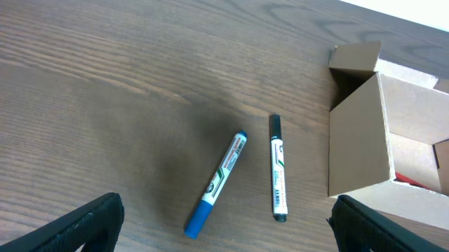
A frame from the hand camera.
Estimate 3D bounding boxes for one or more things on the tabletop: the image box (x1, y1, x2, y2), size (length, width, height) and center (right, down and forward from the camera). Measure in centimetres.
- black marker: [269, 115, 288, 222]; [13.7, 1.7, 1.6]; [6.6, 4.9, 29.2] cm

